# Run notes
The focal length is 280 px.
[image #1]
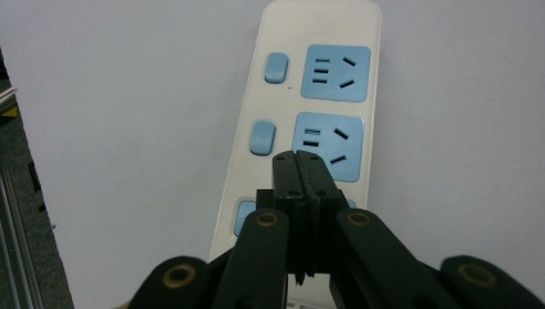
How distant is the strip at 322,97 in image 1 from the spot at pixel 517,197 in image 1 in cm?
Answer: Taking depth into account, the spot at pixel 517,197 in image 1 and the strip at 322,97 in image 1 are 12 centimeters apart.
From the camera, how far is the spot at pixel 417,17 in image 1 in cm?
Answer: The spot at pixel 417,17 in image 1 has a depth from the camera of 18 centimeters.
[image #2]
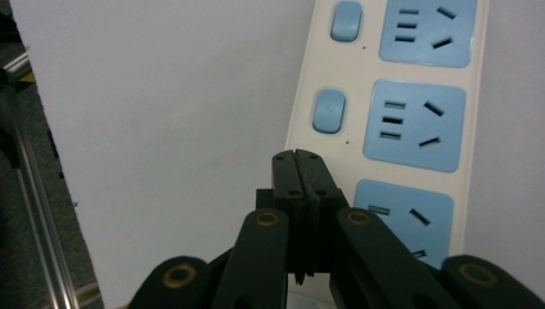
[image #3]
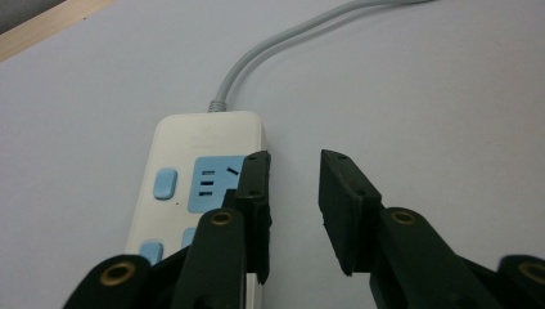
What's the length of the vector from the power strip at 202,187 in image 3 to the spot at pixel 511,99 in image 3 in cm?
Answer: The straight-line distance between the power strip at 202,187 in image 3 and the spot at pixel 511,99 in image 3 is 22 centimeters.
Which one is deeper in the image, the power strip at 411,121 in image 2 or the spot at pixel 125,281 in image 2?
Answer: In terms of distance to the camera, between the spot at pixel 125,281 in image 2 and the power strip at 411,121 in image 2 the larger belongs to the spot at pixel 125,281 in image 2.
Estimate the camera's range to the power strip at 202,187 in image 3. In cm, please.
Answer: The power strip at 202,187 in image 3 sits 16 centimeters from the camera.
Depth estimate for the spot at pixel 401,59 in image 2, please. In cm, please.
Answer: The photo places the spot at pixel 401,59 in image 2 at a depth of 11 centimeters.
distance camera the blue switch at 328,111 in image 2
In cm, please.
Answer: Looking through the camera, the blue switch at 328,111 in image 2 is about 11 centimeters away.
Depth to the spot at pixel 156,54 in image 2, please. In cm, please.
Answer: The spot at pixel 156,54 in image 2 sits 18 centimeters from the camera.
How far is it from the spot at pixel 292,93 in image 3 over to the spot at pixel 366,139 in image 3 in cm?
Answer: Measured in 3D, the distance from the spot at pixel 292,93 in image 3 to the spot at pixel 366,139 in image 3 is 7 centimeters.
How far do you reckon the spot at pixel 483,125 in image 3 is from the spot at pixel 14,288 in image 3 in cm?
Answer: The vector from the spot at pixel 483,125 in image 3 to the spot at pixel 14,288 in image 3 has a length of 32 centimeters.
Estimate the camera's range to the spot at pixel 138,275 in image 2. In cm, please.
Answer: From the lens, the spot at pixel 138,275 in image 2 is about 15 centimeters away.
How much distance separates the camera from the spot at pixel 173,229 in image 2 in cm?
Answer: The scene depth at the spot at pixel 173,229 in image 2 is 15 centimeters.
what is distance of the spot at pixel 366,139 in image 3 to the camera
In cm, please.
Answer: Measured from the camera, the spot at pixel 366,139 in image 3 is 19 centimeters away.
